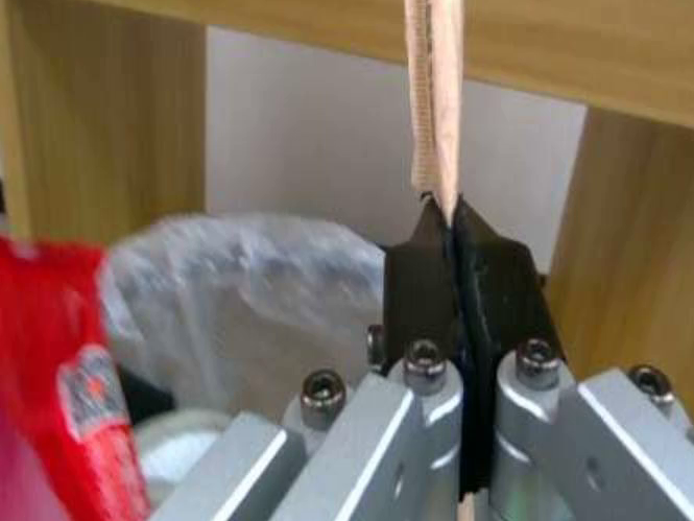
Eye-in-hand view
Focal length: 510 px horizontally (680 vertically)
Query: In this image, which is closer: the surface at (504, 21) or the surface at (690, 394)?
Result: Between the surface at (504, 21) and the surface at (690, 394), the one closer to the camera is the surface at (504, 21).
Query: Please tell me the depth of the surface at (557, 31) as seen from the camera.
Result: The camera sees the surface at (557, 31) at a depth of 12.3 in.
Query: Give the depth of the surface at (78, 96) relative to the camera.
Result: The estimated depth of the surface at (78, 96) from the camera is 16.0 in.
